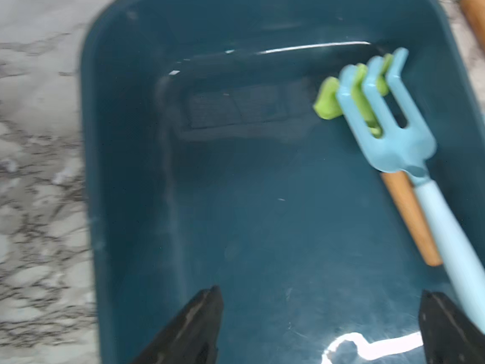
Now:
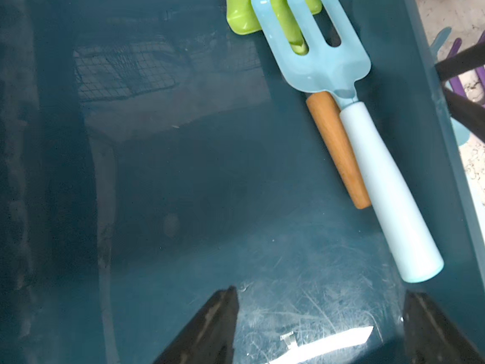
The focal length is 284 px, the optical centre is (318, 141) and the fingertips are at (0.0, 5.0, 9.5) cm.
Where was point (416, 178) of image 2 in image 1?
[479, 239]
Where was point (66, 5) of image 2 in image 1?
[199, 104]
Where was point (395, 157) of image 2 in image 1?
[463, 226]
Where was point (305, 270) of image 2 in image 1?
[385, 316]
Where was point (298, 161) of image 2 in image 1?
[376, 225]
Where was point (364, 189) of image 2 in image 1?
[436, 251]
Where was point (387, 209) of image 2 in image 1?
[460, 272]
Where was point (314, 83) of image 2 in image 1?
[390, 163]
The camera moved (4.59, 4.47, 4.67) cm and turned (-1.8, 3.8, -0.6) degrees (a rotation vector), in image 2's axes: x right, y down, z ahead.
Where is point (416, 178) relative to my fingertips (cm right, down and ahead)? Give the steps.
In image 1: (479, 239)
Lens distortion: small, but non-square pixels can throw off triangulation
Depth ≈ 17.3 cm
Right of the camera ≈ 6.0 cm
Down from the camera ≈ 2.1 cm
Offset = (right, down, depth) − fingertips = (6.0, 2.1, 17.3) − (0.0, 5.0, 9.5) = (6.0, -2.9, 7.8) cm
If I closed now, would that point be between the fingertips? no
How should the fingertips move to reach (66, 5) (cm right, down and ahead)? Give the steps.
In image 1: (199, 104)
Lens distortion: small
Without the rotation = (199, 104) rotated by (1.8, -3.8, 0.6) degrees = (176, 92)
Disparity in x = 176 − 66 = 110 px
Pixels from centre = 176 − 318 = -142 px
Depth = (focal length × move right − pixels from centre × move ahead) ÷ disparity = (284 × 4.59 − (-142) × 4.67) ÷ 110 = (1303.56 − (-663.14)) ÷ 110 = 1966.7 ÷ 110 = 17.9 cm
Right of the camera ≈ -16.0 cm
Down from the camera ≈ -8.0 cm
Offset = (right, down, depth) − fingertips = (-16.0, -8.0, 17.9) − (0.0, 5.0, 9.5) = (-16.0, -13.0, 8.4) cm
If I closed now, would that point be between the fingertips? no
